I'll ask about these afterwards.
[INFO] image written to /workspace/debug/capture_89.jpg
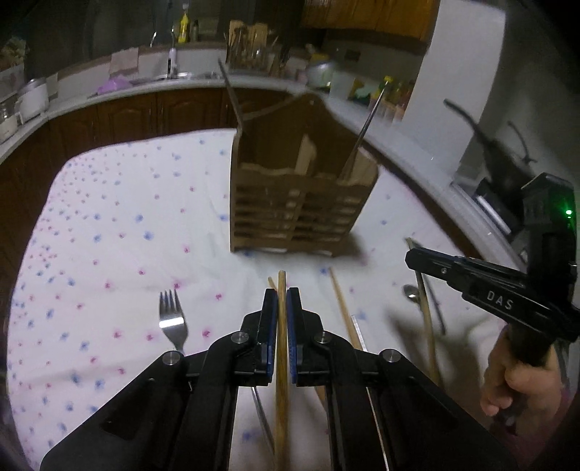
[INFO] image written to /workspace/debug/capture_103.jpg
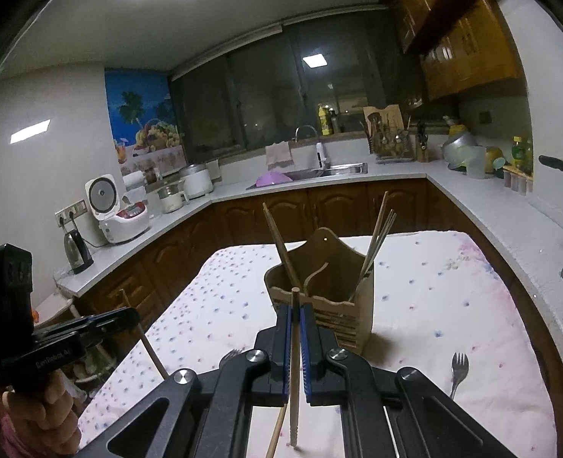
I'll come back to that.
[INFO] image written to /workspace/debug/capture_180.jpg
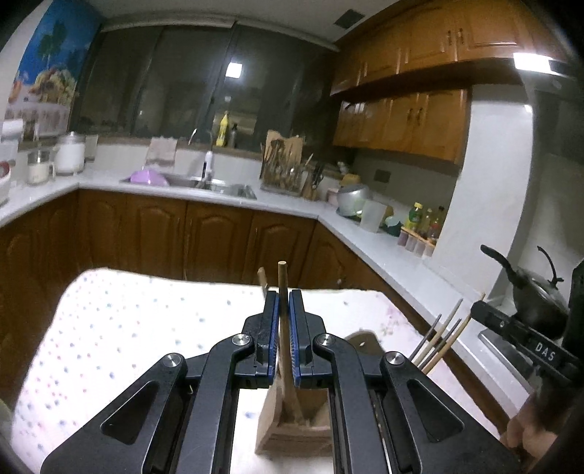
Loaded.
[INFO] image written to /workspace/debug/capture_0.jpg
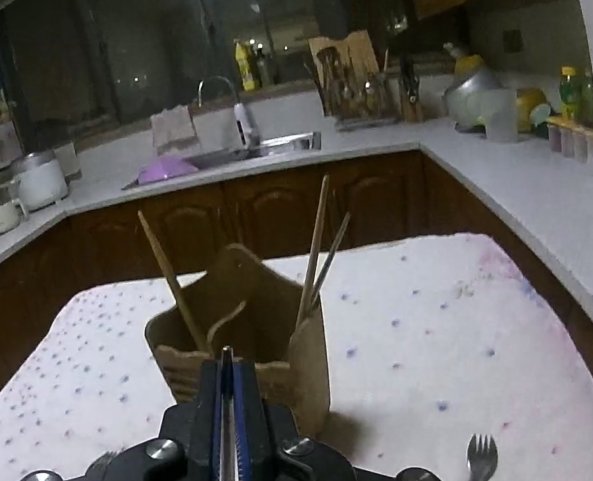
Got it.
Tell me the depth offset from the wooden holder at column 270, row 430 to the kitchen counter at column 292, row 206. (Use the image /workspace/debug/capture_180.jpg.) ~115.0 cm
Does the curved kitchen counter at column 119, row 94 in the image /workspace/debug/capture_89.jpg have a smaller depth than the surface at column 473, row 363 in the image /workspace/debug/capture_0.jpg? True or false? False
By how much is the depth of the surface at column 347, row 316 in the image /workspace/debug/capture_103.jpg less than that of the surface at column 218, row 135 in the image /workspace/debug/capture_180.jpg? 118.2 cm
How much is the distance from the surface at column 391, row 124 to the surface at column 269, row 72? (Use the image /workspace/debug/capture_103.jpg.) ~119.5 cm
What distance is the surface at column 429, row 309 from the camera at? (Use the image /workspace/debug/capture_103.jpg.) ~34.3 cm
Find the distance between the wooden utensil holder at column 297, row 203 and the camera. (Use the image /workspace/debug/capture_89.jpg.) ~22.3 cm
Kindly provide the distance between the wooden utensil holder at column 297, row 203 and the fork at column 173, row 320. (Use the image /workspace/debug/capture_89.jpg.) ~17.1 cm
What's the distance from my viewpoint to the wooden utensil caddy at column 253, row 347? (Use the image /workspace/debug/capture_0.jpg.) ~35.5 cm
